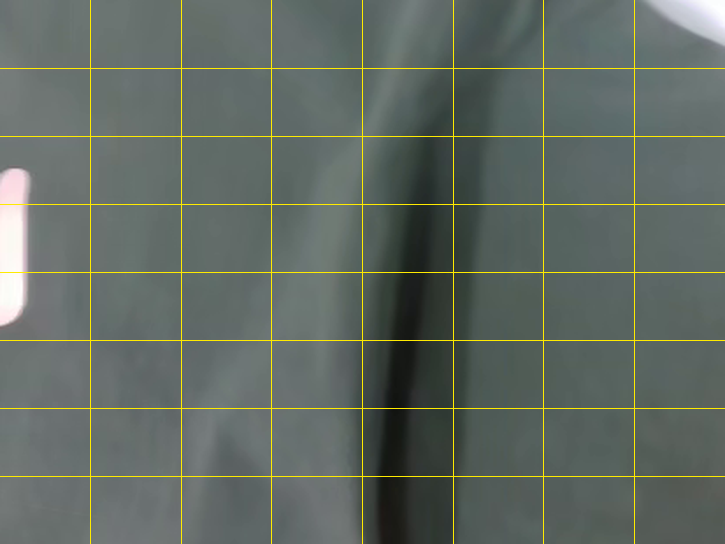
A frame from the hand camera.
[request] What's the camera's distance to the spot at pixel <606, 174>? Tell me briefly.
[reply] The camera is 23.6 cm from the spot at pixel <606, 174>.
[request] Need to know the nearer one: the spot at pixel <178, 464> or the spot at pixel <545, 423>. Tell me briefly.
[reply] Looks like the spot at pixel <545, 423>.
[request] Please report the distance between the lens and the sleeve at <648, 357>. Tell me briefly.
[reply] 22.7 cm from the camera.
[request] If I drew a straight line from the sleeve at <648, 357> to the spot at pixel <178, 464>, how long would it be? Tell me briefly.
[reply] About 12.0 cm apart.
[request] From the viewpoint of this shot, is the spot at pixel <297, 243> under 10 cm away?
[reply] No.
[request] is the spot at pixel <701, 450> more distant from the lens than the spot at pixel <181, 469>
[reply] No.
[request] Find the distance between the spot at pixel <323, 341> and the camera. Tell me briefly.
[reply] Estimated at 24.9 cm.
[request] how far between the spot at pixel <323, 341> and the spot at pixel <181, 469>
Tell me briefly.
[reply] Around 5.5 cm, point to point.
